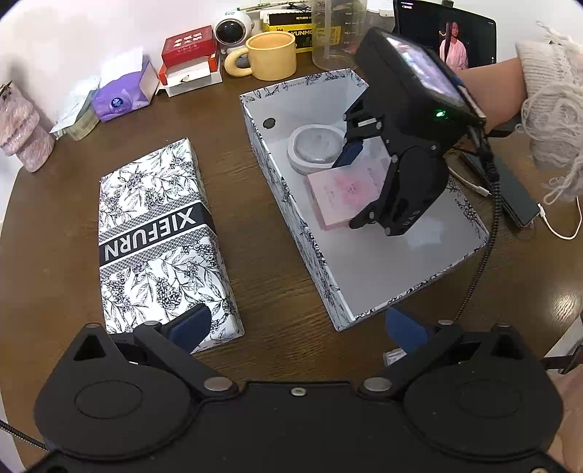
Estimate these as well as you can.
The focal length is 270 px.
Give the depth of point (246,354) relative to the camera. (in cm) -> 27.0 cm
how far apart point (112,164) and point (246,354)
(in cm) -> 40.3 cm
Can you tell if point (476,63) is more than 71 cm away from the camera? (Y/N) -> N
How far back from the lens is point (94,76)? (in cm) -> 39.5 cm
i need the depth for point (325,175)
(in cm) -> 31.2 cm
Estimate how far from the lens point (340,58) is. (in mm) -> 428 mm
